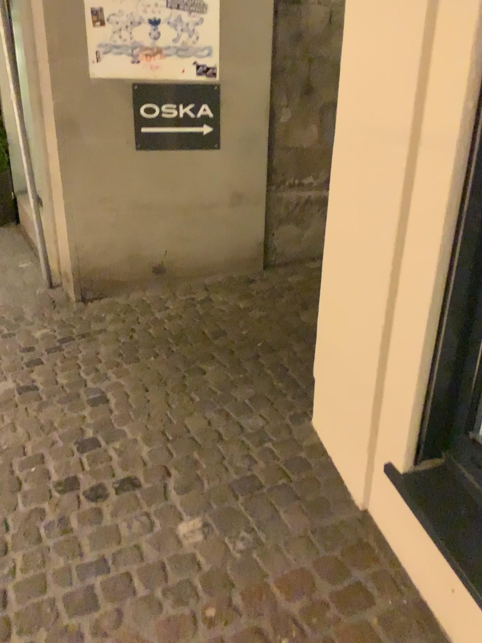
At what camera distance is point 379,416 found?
165cm

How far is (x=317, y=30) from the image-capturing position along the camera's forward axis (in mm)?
3585

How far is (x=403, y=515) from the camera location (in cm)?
158

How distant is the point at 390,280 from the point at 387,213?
0.61ft

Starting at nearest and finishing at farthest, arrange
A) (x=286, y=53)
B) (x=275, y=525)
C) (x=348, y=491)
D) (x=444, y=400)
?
1. (x=444, y=400)
2. (x=275, y=525)
3. (x=348, y=491)
4. (x=286, y=53)

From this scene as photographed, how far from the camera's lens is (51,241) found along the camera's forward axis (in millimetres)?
4034

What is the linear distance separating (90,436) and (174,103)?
2.23 meters

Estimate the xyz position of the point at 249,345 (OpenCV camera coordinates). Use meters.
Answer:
(0.05, 0.13, 3.00)

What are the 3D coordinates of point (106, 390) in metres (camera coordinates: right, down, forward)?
(-0.64, 0.33, 2.62)

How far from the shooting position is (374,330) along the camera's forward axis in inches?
63.9

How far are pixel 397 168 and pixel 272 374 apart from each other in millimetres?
1458

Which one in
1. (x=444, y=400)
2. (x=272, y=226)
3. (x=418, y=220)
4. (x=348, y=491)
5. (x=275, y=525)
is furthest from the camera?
(x=272, y=226)

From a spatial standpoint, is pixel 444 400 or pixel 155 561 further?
pixel 155 561

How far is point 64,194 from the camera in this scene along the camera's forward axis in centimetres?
350

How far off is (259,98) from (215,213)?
811mm

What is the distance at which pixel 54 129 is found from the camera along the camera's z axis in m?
3.53

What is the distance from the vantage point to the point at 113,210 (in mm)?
3642

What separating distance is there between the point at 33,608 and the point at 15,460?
717 millimetres

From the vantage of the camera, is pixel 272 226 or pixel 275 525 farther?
pixel 272 226

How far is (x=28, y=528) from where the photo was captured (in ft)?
5.87

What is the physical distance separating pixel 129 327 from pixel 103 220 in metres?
0.83

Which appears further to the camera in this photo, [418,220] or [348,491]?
[348,491]

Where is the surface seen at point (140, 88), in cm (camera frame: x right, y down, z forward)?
(-63, -145, 338)
